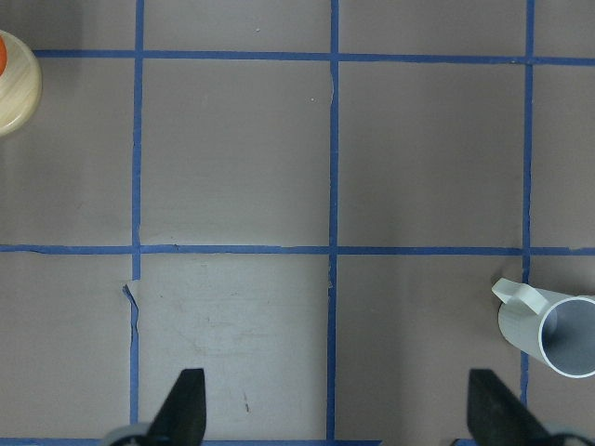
[request] Tell me the distance from the viewpoint to point (x=135, y=104). Answer in a sentence.
[reply] From the viewpoint of this photo, point (x=135, y=104) is 52.1 cm away.
[request] Find the depth of point (x=475, y=229). Answer in a sentence.
[reply] Looking through the camera, point (x=475, y=229) is about 53.6 cm away.
[request] Looking at this photo, what's the depth of point (x=73, y=211)? Answer in a sentence.
[reply] The range from the camera to point (x=73, y=211) is 52.4 cm.
[request] Say how far point (x=135, y=104) is from point (x=7, y=144). Answer in a sentence.
[reply] Point (x=135, y=104) and point (x=7, y=144) are 16.0 cm apart.
[request] How far apart are point (x=462, y=171) and point (x=73, y=211) in real space, point to point? Answer in a sentence.
[reply] The real-world distance between point (x=462, y=171) and point (x=73, y=211) is approximately 47.5 cm.
[request] Depth of point (x=462, y=171) from the viewer? Answer in a sentence.
[reply] Along the camera's viewing axis, point (x=462, y=171) is 53.3 cm out.
